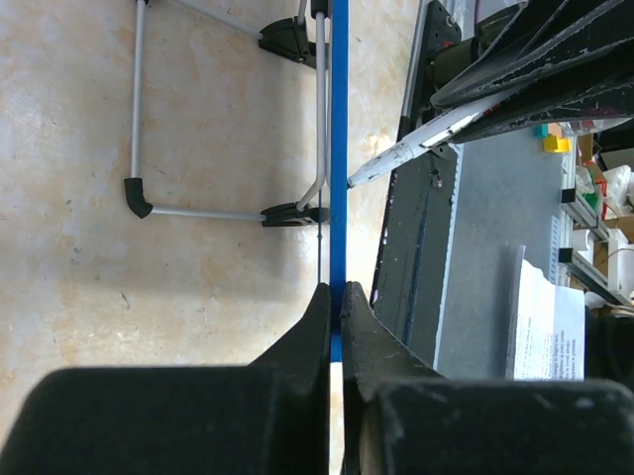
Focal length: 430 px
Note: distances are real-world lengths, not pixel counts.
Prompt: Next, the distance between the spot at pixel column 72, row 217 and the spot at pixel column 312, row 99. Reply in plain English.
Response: Close to 0.224 metres.

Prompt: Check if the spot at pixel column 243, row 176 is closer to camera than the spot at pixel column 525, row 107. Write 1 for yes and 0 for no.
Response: 0

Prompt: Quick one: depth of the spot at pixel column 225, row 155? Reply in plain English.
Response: About 0.325 metres.

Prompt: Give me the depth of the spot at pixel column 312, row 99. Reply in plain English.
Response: About 0.389 metres.

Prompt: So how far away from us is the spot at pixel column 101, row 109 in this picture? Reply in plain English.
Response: It's roughly 0.268 metres from the lens.

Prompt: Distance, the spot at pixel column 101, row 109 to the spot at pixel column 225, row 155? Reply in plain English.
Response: Approximately 0.087 metres.

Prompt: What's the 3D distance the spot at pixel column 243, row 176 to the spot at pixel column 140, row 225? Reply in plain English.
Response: I'd say 0.088 metres.

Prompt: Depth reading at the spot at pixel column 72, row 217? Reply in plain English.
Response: Somewhere near 0.254 metres.

